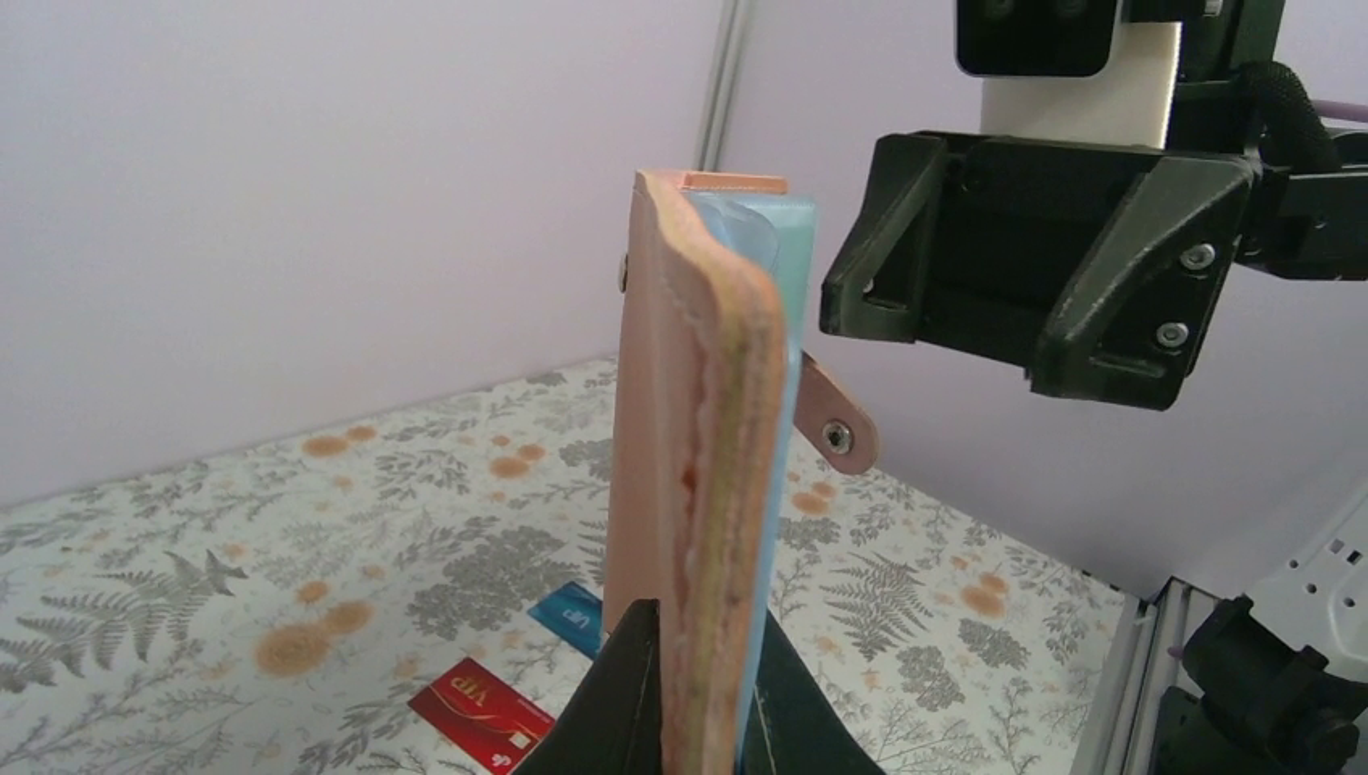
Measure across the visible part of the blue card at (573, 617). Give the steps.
Real size ≈ 4.3 cm
Opposite edges: (560, 636), (591, 594)
Size in the image = √((591 − 560)² + (636 − 594)²) = 52 px
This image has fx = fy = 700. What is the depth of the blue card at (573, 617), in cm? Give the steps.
Depth = focal length × real size ÷ size in the image = 700 × 4.3 ÷ 52 = 57.9 cm
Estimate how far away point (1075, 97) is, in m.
0.193
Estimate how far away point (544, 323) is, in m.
0.906
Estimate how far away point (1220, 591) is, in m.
0.739
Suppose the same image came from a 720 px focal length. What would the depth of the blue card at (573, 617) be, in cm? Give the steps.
Depth = focal length × real size ÷ size in the image = 720 × 4.3 ÷ 52 = 59.5 cm
